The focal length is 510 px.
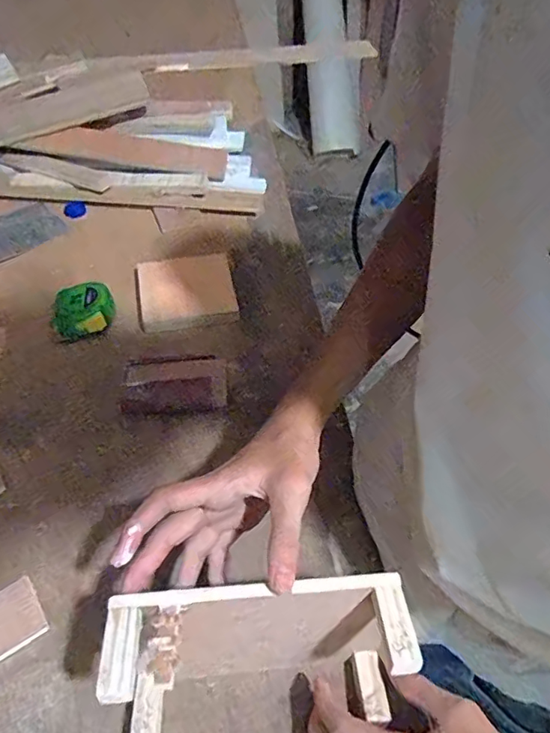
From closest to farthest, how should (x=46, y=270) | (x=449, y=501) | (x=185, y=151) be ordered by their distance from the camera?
(x=449, y=501) < (x=46, y=270) < (x=185, y=151)

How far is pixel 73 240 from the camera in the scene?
75.4 centimetres

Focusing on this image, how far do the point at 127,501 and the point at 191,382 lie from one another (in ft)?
0.455

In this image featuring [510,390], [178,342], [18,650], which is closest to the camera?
[510,390]

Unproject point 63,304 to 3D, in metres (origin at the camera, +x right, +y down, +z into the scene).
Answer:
(-0.249, -0.073, 0.599)

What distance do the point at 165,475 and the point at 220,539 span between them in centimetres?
13.8

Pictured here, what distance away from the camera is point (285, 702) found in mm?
388

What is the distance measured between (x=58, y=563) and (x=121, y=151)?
62.5 cm

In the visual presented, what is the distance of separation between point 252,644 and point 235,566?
0.202ft

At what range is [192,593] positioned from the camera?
1.041 ft

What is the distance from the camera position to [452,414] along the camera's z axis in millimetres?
310

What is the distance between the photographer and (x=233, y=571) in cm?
44.0

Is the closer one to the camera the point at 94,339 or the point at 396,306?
the point at 396,306

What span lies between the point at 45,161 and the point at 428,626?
811 mm

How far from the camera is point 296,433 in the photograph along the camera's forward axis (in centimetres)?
37.4

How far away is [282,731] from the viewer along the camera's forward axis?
37.6 cm

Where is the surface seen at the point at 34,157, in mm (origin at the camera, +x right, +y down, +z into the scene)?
(-382, -331, 806)

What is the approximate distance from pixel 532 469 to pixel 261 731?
0.916 ft

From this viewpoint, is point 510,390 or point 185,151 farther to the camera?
point 185,151

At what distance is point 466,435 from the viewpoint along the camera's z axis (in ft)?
1.013

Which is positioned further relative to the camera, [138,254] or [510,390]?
[138,254]

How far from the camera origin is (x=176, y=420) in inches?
21.02

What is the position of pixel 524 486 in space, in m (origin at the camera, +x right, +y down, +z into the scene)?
(0.140, 0.067, 0.285)
